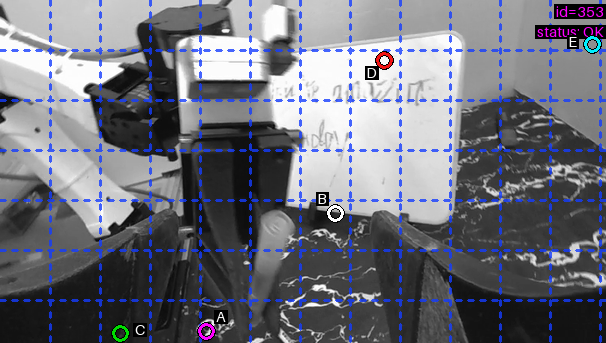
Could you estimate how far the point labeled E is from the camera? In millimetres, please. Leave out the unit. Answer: 603
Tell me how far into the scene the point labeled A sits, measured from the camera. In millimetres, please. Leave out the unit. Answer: 504
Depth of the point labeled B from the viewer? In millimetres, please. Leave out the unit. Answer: 632
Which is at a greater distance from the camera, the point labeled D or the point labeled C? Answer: point labeled D
